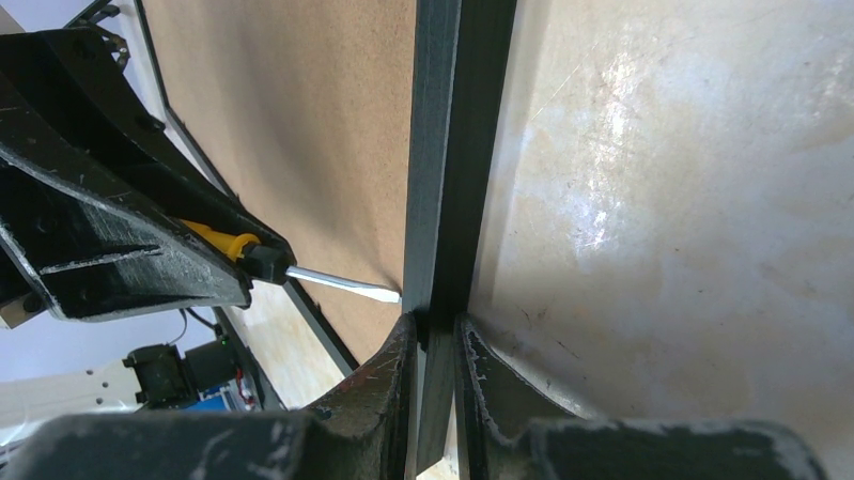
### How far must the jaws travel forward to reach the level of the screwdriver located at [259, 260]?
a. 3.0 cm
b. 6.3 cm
a. 3.0 cm

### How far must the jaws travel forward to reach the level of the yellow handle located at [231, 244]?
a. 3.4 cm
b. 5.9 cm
a. 3.4 cm

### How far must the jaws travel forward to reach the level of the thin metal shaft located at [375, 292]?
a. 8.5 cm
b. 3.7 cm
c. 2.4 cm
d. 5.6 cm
c. 2.4 cm

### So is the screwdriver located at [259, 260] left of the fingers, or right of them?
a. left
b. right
a. left

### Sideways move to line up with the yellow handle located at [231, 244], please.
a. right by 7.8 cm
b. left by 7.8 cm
b. left by 7.8 cm

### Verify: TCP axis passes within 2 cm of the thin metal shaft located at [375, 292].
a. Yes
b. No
b. No

